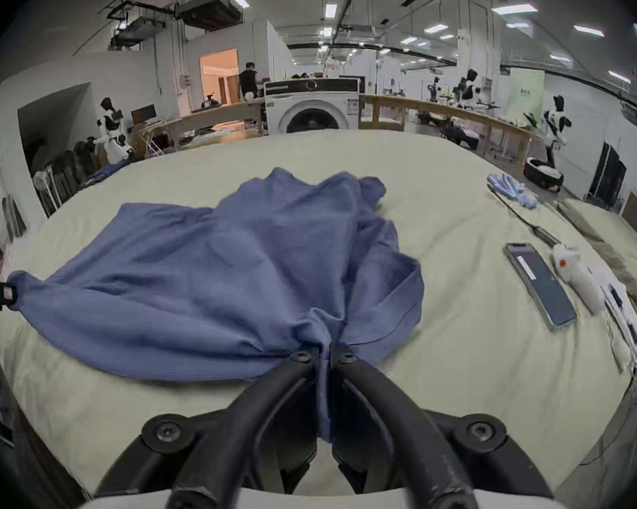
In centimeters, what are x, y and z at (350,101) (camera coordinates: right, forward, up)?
(19.5, 111.2, 94.0)

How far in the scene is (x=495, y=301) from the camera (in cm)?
17.3

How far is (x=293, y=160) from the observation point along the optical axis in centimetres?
51.2

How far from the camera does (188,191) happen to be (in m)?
0.406

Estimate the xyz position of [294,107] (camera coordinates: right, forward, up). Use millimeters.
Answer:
(-153, 1130, 901)

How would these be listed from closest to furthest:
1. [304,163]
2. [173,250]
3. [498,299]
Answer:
1. [498,299]
2. [173,250]
3. [304,163]

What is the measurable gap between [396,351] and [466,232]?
0.228m

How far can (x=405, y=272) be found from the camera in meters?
0.155

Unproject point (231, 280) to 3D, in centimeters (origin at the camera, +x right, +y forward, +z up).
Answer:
(-7.9, 18.9, -2.4)

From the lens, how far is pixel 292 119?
1.204 m

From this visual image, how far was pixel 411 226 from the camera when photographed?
0.903 feet

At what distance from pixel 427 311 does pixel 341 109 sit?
4.465 ft

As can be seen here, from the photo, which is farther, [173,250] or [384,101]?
[384,101]

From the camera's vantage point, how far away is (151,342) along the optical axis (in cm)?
13.6

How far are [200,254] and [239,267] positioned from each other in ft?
0.200

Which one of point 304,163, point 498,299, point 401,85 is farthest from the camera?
point 401,85

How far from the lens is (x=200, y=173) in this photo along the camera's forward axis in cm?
50.8

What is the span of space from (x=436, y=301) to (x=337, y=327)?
11.3 cm

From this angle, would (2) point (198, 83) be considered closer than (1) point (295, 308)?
No

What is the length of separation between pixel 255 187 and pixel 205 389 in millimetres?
287

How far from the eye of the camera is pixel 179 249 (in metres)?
0.237

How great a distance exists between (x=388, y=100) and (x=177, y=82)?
5.900 metres

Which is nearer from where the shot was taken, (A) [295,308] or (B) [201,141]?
(A) [295,308]
